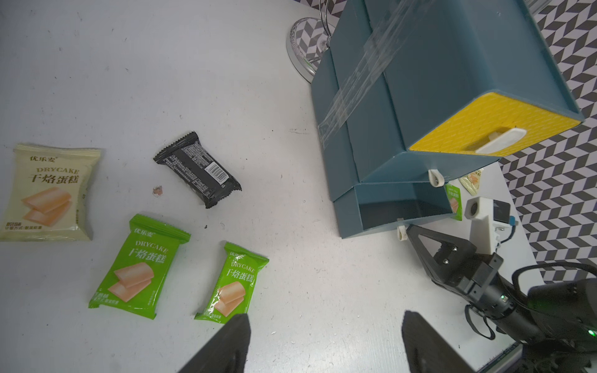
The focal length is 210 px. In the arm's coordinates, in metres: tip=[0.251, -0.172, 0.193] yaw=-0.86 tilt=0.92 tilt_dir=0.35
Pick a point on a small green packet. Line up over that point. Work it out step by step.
Small green packet: pixel (232, 283)
Going straight down, the gripper lands at: (243, 290)
Offset right in the picture ~ -0.014 m
Offset up in the picture ~ 0.007 m
Picture right, in the arm's axes = (cos(yaw), sin(yaw)) = (cos(-0.86), sin(-0.86)) = (0.652, -0.758)
Picture up, in the arm's axes = (-sin(yaw), cos(yaw)) = (0.758, 0.652)
Move = offset right * picture right + offset up * picture up = -0.014 * (0.652, -0.758) + 0.007 * (0.758, 0.652) = (-0.004, 0.015) m
Goal = tip + move = (0.251, -0.172) + (-0.004, 0.015) = (0.247, -0.157) m
Length of the move = sqrt((-0.004)**2 + 0.015**2) = 0.016 m
Already lined up (within 0.02 m)? 0.016 < 0.02, so yes
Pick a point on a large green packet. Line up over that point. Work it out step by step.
Large green packet: pixel (138, 267)
Going straight down, the gripper lands at: (243, 290)
Offset right in the picture ~ -0.103 m
Offset up in the picture ~ 0.021 m
Picture right, in the arm's axes = (cos(yaw), sin(yaw)) = (cos(-0.86), sin(-0.86)) = (0.652, -0.758)
Picture up, in the arm's axes = (-sin(yaw), cos(yaw)) = (0.758, 0.652)
Move = offset right * picture right + offset up * picture up = -0.103 * (0.652, -0.758) + 0.021 * (0.758, 0.652) = (-0.051, 0.092) m
Goal = tip + move = (0.251, -0.172) + (-0.051, 0.092) = (0.200, -0.080) m
Length of the move = sqrt((-0.051)**2 + 0.092**2) = 0.105 m
Already lined up (within 0.02 m)? 0.105 >= 0.02, so no
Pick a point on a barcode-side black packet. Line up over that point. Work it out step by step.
Barcode-side black packet: pixel (197, 169)
Going straight down, the gripper lands at: (243, 290)
Offset right in the picture ~ -0.069 m
Offset up in the picture ~ 0.127 m
Picture right, in the arm's axes = (cos(yaw), sin(yaw)) = (cos(-0.86), sin(-0.86)) = (0.652, -0.758)
Picture up, in the arm's axes = (-sin(yaw), cos(yaw)) = (0.758, 0.652)
Move = offset right * picture right + offset up * picture up = -0.069 * (0.652, -0.758) + 0.127 * (0.758, 0.652) = (0.051, 0.135) m
Goal = tip + move = (0.251, -0.172) + (0.051, 0.135) = (0.302, -0.037) m
Length of the move = sqrt(0.051**2 + 0.135**2) = 0.144 m
Already lined up (within 0.02 m)? 0.144 >= 0.02, so no
